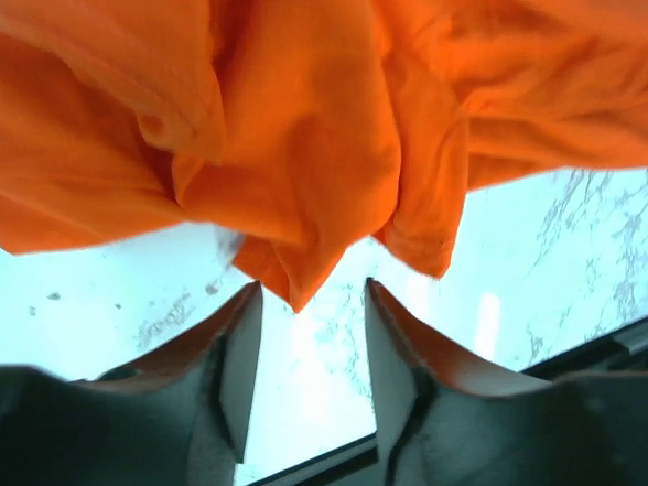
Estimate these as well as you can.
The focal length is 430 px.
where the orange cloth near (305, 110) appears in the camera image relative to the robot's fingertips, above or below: Above
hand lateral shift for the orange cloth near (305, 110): Left: 0.002 m
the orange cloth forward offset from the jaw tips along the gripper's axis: 0.062 m
